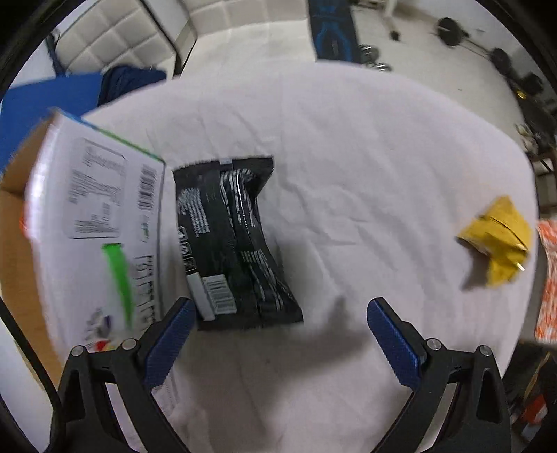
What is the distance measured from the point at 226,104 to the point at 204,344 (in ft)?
0.634

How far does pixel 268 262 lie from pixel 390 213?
0.092 metres

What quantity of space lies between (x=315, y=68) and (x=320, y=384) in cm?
26.5

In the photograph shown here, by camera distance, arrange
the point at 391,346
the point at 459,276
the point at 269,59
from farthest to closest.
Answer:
the point at 269,59 → the point at 459,276 → the point at 391,346

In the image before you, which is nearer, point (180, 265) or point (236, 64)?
point (180, 265)

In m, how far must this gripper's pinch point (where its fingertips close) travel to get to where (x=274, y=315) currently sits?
0.025

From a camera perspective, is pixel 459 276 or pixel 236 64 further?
pixel 236 64

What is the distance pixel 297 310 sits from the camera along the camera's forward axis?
141 millimetres

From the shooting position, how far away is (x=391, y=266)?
14.1cm

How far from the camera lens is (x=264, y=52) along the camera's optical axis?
0.448 m

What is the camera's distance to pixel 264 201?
0.472ft

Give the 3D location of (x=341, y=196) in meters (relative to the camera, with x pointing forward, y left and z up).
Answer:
(0.139, -0.042, 0.027)

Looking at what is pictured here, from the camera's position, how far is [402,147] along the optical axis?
0.133m

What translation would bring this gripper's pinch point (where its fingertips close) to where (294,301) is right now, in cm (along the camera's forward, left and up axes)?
(1.0, -1.0, -0.9)

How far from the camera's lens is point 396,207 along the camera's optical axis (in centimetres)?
13.8

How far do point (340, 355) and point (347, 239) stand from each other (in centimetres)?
9.3

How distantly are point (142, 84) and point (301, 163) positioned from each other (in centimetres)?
67.8

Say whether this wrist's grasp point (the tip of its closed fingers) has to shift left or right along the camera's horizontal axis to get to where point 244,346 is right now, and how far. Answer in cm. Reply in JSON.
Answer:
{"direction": "left", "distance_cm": 2.7}

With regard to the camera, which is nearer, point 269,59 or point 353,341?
point 353,341

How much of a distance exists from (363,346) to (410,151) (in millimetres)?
157

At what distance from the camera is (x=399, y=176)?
13.5 centimetres

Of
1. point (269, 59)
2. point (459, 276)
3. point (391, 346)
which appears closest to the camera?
point (391, 346)

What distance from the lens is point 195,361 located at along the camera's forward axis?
0.511 ft

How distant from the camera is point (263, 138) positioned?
13.9 centimetres

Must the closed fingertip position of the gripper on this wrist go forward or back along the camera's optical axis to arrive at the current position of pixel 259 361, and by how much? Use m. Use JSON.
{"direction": "forward", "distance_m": 0.022}

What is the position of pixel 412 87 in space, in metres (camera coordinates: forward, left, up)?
(0.129, -0.119, 0.132)

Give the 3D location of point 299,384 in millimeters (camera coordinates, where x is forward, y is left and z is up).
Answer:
(151, -17, -126)
